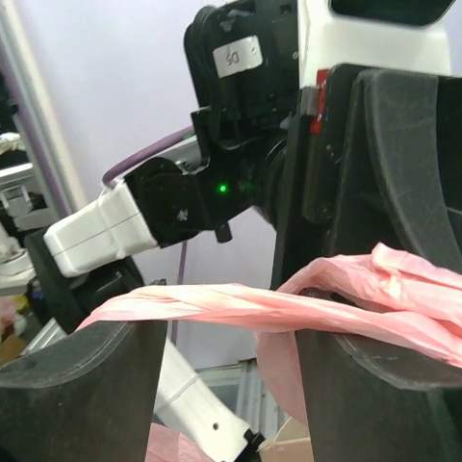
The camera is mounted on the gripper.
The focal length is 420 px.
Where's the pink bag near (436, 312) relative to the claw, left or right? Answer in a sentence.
In this image, the pink bag near (436, 312) sits on the gripper's right.
